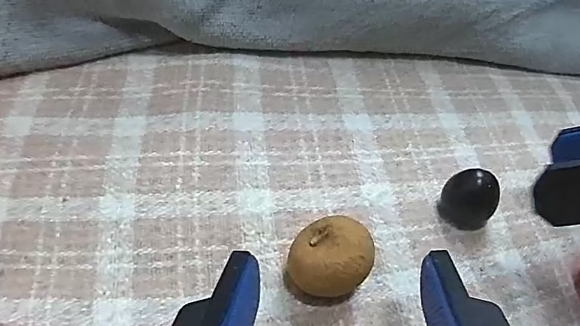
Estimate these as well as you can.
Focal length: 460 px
The horizontal direction the small tan fruit near [329, 255] must move in the image to reach the dark plum-like fruit near [469, 199] is right.
The side of the image the small tan fruit near [329, 255] must move toward to reach the pink checked cloth near [111, 171] is the left.
the on-screen vertical direction for getting the small tan fruit near [329, 255] to the dark plum-like fruit near [469, 199] is up
Toward the small tan fruit near [329, 255], the pink checked cloth near [111, 171] must move in the image in this vertical direction: down.
